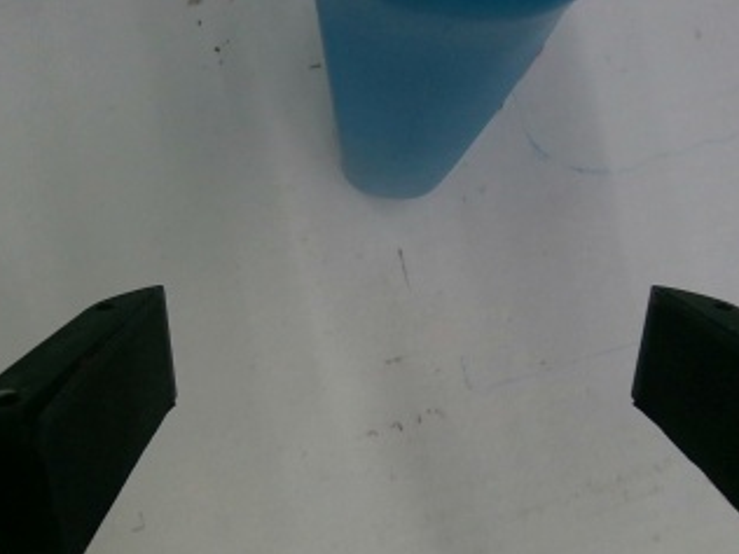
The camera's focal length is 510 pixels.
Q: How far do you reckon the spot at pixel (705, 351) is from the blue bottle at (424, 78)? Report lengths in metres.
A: That's roughly 0.062 metres.
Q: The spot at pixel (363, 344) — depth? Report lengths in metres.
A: About 0.213 metres.
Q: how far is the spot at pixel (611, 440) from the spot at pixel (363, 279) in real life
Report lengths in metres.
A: 0.125 metres or so.
